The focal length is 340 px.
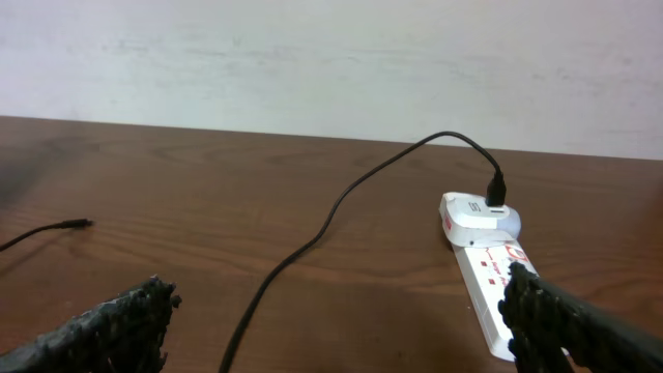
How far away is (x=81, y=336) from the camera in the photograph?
6.6cm

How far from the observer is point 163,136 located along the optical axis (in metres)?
0.60

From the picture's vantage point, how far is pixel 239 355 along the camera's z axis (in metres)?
0.25

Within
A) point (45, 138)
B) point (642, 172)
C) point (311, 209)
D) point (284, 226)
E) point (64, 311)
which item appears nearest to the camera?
point (64, 311)

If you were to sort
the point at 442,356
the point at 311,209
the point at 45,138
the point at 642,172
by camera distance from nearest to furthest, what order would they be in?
the point at 442,356
the point at 311,209
the point at 642,172
the point at 45,138

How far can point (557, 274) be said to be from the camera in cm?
33.2

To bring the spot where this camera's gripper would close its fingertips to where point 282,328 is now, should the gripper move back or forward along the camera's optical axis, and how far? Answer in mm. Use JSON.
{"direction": "forward", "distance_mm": 179}

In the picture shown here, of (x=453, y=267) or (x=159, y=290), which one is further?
(x=453, y=267)

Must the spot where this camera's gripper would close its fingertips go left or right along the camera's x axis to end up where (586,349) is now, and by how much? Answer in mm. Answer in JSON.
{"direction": "right", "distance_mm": 52}

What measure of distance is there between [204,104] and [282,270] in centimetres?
40.3

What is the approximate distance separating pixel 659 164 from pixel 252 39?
69.4 cm

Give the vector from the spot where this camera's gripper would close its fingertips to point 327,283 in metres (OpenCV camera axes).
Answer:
(0.000, 0.058, 0.223)

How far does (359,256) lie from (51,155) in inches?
20.76

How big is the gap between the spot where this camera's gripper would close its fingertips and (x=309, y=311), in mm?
209

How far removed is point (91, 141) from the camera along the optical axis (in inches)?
22.93

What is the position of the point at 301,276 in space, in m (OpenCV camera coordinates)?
(-0.026, 0.088, 0.325)

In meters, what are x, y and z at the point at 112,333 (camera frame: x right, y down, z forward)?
(-0.046, 0.032, 0.071)

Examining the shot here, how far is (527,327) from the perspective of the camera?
84 millimetres

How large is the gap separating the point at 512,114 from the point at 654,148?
0.25 meters

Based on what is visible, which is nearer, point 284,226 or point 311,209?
point 284,226

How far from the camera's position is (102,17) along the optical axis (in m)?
0.55

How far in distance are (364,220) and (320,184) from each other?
3.76 inches

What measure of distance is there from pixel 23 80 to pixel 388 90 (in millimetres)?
672

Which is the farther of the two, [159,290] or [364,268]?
[364,268]

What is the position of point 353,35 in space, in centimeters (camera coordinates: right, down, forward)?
(4.0, -23.7, 53.2)

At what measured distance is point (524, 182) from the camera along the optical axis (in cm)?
48.3

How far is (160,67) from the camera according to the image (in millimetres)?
583
